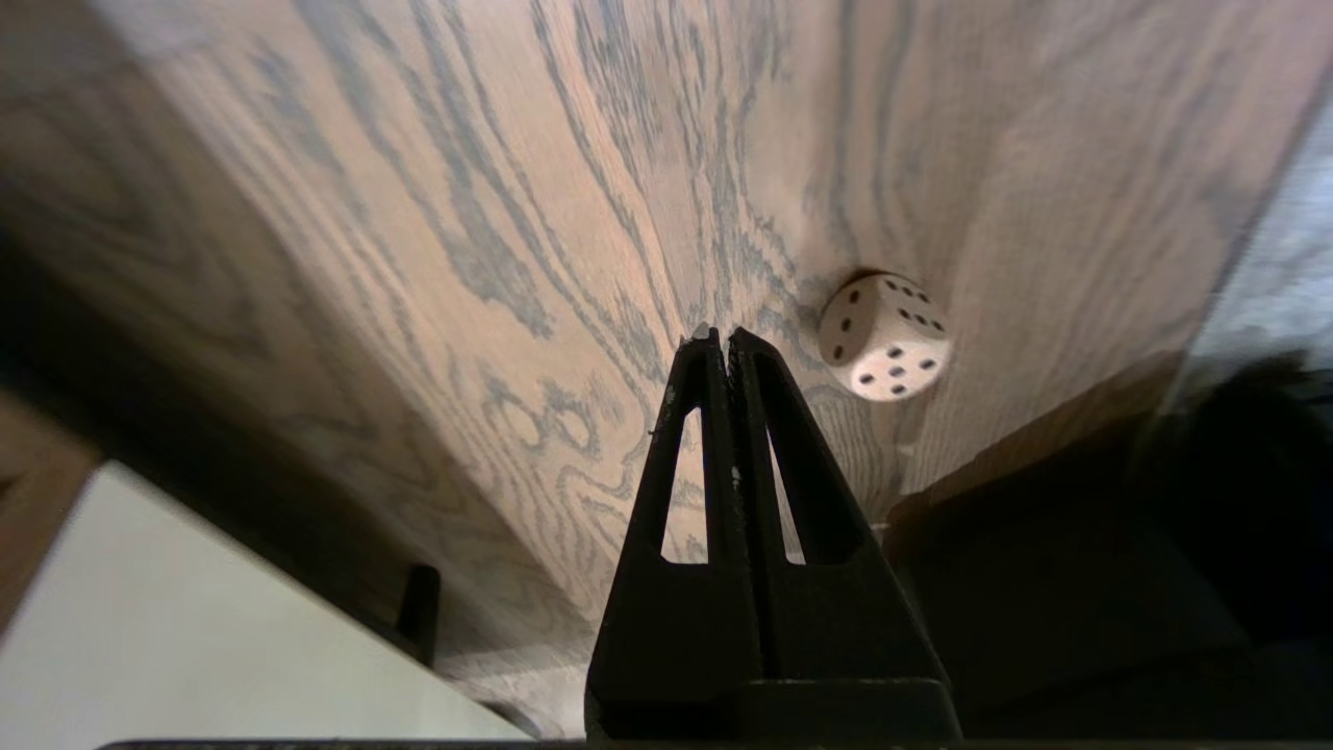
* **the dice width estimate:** 64 millimetres
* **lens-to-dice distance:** 325 millimetres
